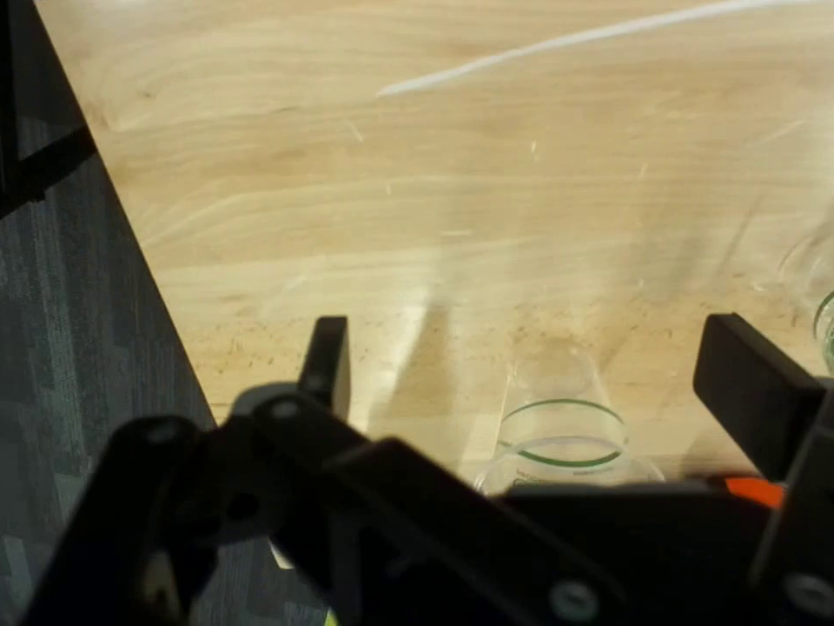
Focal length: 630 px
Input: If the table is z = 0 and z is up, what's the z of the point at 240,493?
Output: 24.8 centimetres
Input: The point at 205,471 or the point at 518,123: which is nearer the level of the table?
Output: the point at 518,123
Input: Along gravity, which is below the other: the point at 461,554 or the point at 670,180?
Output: the point at 670,180
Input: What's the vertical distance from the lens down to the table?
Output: 31.7 centimetres
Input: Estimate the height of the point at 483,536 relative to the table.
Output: 26.6 centimetres
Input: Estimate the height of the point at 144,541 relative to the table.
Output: 26.8 centimetres
